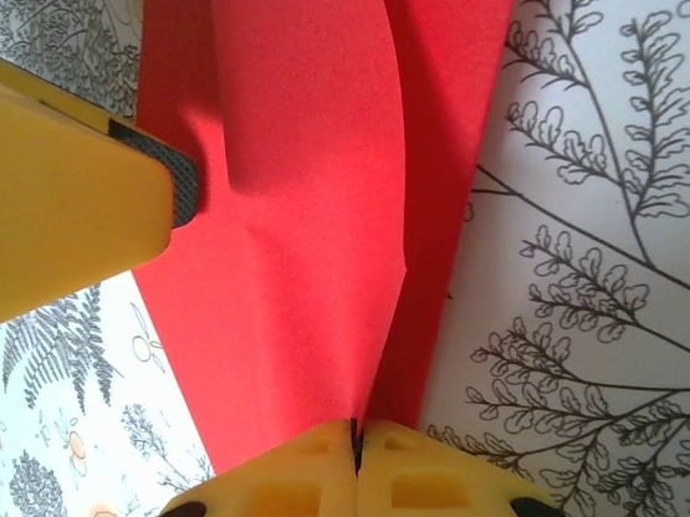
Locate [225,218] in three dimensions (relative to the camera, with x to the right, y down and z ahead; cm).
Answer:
(-2.7, -0.9, 11.2)

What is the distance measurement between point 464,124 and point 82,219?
0.06 meters

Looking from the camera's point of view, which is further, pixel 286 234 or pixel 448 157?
pixel 286 234

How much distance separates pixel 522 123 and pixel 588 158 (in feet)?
0.04

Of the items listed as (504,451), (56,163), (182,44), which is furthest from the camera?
(182,44)

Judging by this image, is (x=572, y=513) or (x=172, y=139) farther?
(x=172, y=139)

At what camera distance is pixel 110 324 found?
0.494 ft

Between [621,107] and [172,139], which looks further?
[172,139]

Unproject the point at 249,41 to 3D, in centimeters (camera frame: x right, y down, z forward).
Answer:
(-1.9, -4.3, 9.7)

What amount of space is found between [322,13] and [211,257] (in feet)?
0.20

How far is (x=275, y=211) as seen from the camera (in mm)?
100

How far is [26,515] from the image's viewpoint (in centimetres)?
21.9

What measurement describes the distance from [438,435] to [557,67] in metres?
0.07

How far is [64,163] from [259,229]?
45mm

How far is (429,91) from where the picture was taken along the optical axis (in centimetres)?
7.7

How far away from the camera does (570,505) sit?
7.8cm

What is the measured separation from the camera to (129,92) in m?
0.13

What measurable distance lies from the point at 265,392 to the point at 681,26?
3.92 inches

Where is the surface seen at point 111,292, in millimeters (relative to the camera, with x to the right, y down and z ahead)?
(-71, 10, 147)

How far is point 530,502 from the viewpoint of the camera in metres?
0.06

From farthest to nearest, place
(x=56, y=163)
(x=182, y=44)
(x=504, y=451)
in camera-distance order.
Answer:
(x=182, y=44)
(x=504, y=451)
(x=56, y=163)

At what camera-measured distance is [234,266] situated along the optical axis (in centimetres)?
11.3

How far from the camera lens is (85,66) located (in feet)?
0.45
